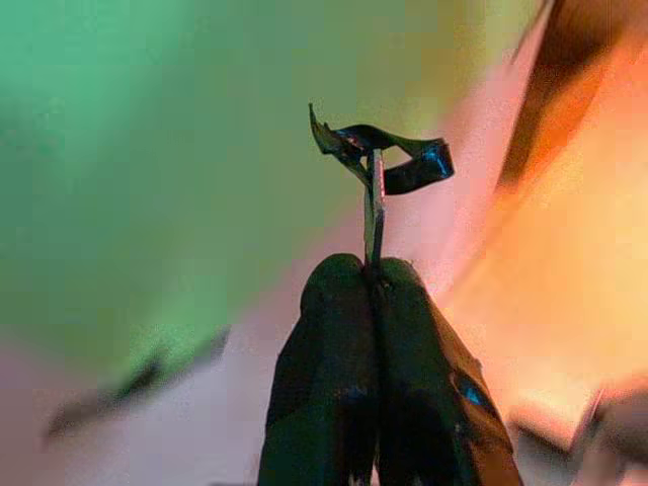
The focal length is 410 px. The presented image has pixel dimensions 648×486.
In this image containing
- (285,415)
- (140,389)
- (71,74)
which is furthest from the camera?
(140,389)

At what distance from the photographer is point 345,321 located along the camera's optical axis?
6.9cm

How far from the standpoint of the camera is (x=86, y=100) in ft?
0.449

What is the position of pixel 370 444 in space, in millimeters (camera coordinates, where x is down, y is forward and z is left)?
(31, 63, -7)

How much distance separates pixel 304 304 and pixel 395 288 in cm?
2.0

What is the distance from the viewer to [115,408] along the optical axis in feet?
0.774

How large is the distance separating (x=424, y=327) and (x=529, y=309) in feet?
2.890

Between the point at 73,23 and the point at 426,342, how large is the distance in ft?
0.444

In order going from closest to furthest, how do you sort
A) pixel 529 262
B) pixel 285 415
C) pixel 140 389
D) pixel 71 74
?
1. pixel 285 415
2. pixel 71 74
3. pixel 140 389
4. pixel 529 262

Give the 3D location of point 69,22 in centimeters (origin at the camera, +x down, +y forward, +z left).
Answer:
(-6.5, 12.2, 7.7)

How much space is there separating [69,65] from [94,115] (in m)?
0.018

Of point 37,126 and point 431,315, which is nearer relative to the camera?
point 431,315

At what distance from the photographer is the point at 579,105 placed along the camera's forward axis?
0.857 metres

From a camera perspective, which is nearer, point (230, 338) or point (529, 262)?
point (230, 338)

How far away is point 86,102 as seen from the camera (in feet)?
0.450

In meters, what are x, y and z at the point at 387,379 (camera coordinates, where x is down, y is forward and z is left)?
(0.021, 0.063, -0.009)

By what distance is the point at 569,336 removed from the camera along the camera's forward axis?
823mm

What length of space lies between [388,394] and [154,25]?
14.2cm

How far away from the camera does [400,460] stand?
2.51 inches

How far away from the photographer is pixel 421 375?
2.38 inches

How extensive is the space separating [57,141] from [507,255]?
35.62 inches

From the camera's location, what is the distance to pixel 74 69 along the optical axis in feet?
0.424
